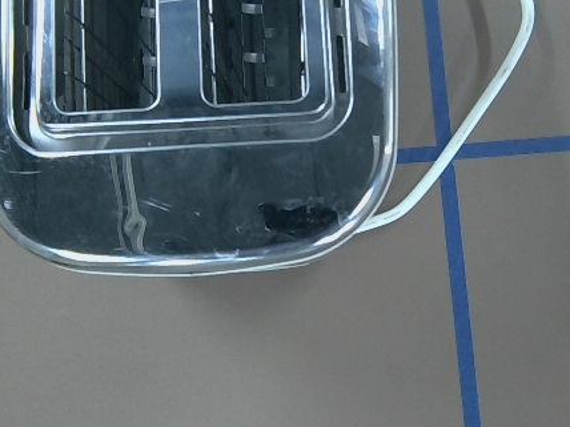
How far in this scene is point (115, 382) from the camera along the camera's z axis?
15.61 inches

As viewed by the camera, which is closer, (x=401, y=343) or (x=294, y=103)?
(x=294, y=103)

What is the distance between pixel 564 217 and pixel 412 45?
147 mm

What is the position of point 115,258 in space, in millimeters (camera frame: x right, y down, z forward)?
(-59, 16, 216)

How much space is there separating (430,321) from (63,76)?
0.867 ft

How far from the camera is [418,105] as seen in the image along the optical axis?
1.315 ft

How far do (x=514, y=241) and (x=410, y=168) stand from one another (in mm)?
80

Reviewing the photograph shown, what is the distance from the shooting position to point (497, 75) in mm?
381

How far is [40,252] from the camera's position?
0.219 meters

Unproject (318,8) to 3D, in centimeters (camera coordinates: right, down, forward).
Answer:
(1.2, -7.4, 22.0)

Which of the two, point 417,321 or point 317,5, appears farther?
point 417,321

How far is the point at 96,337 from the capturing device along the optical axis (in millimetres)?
400

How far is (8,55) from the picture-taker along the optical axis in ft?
0.736

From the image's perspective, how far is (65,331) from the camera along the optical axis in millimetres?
401

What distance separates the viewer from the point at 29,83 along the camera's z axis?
223 millimetres

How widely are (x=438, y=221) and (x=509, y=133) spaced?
2.89 inches

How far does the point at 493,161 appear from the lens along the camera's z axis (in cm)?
39.5

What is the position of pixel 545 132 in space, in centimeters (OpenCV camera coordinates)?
(16.8, -5.2, 39.4)

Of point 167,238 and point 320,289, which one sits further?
point 320,289

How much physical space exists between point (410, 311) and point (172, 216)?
0.722 feet

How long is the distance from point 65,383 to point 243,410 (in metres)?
0.114
